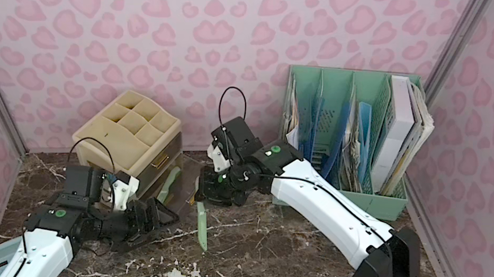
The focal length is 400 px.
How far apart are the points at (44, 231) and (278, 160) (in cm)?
37.0
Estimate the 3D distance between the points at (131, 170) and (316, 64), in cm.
58.5
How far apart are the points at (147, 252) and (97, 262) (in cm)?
12.7
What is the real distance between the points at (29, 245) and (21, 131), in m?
0.799
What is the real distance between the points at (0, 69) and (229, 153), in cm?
71.7
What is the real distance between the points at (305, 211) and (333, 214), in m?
0.047
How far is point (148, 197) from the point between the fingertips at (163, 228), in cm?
9.8
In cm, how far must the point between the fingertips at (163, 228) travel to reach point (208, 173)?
14.2
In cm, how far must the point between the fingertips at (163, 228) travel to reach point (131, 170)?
14.8
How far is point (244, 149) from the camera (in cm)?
68.8
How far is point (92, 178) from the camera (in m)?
0.658
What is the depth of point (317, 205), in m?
0.577
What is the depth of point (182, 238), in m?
1.037
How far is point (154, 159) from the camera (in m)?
0.906
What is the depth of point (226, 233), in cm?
104.0
